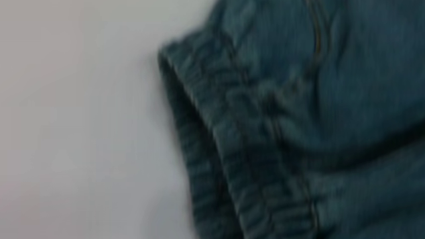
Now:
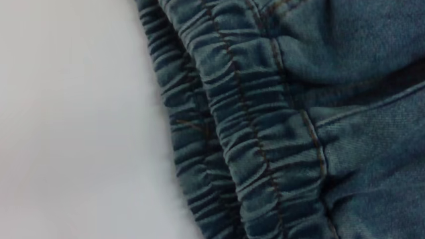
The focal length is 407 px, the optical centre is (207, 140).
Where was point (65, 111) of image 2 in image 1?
[107, 170]
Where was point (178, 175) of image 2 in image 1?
[196, 224]
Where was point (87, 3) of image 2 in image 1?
[130, 89]
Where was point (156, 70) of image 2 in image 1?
[181, 139]
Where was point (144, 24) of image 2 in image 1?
[173, 105]
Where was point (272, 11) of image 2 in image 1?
[272, 98]
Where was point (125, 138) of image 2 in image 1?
[153, 193]
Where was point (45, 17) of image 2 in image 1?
[96, 98]
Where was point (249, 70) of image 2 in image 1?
[254, 142]
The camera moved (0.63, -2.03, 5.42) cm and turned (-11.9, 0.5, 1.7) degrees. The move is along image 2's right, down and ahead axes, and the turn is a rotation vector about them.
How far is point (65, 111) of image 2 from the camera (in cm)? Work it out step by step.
In image 1: (107, 170)
Lens distortion: small
Corrected for the turn = (107, 170) rotated by (11.9, -0.5, -1.7) degrees = (102, 88)
Shift in x = 102 - 65 = 37 px
Pixels from centre = 102 - 207 = -105 px
Depth = (focal length × move right - pixels from centre × move ahead) / shift = (407 × 0.63 - (-105) × 5.42) / 37 = (256.41 - (-569.1)) / 37 = 825.51 / 37 = 22.3 cm
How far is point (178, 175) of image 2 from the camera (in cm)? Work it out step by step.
In image 1: (196, 224)
Lens distortion: small
Corrected for the turn = (196, 224) rotated by (11.9, -0.5, -1.7) degrees = (194, 139)
Shift in y = 139 - 175 = -36 px
Pixels from centre = 139 - 140 = -1 px
Depth = (focal length × move down - pixels from centre × move ahead) / shift = (407 × (-2.03) - (-1) × 5.42) / (-36) = (-826.21 - (-5.42)) / (-36) = -820.79 / (-36) = 22.8 cm
